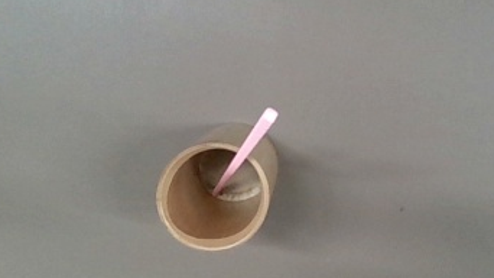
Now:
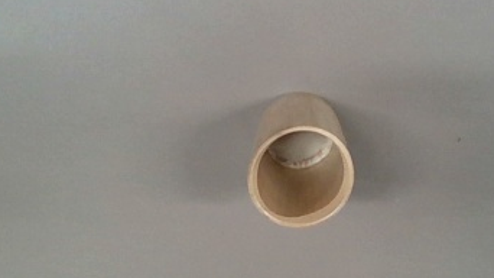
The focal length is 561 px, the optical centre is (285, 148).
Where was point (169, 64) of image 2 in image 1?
[122, 70]
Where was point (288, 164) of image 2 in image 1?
[214, 192]
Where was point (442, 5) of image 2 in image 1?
[401, 67]
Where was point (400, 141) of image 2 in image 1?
[338, 196]
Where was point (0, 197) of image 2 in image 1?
out of view
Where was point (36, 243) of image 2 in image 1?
out of view
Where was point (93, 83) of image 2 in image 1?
[42, 73]
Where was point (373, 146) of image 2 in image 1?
[309, 196]
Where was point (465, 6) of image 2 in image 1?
[424, 73]
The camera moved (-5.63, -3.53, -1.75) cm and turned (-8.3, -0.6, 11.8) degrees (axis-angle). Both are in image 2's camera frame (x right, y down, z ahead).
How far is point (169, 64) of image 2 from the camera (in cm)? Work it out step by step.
Match in image 1: (122, 70)
Lens distortion: small
Corrected for the turn = (122, 70) rotated by (8.3, 0.6, -11.8) degrees = (103, 22)
Shift in x = 103 − 169 = -66 px
Pixels from centre = 103 − 285 = -182 px
Depth = (focal length × move right − pixels from centre × move ahead) ÷ shift = (561 × (-5.63) − (-182) × (-1.75)) ÷ (-66) = (-3158.43 − 318.5) ÷ (-66) = -3476.93 ÷ (-66) = 52.7 cm
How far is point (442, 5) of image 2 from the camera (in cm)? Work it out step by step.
Match in image 1: (401, 67)
Lens distortion: small
Corrected for the turn = (401, 67) rotated by (8.3, 0.6, -11.8) degrees = (383, -42)
Shift in x = 383 − 442 = -59 px
Pixels from centre = 383 − 285 = 98 px
Depth = (focal length × move right − pixels from centre × move ahead) ÷ shift = (561 × (-5.63) − 98 × (-1.75)) ÷ (-59) = (-3158.43 − (-171.5)) ÷ (-59) = -2986.93 ÷ (-59) = 50.6 cm
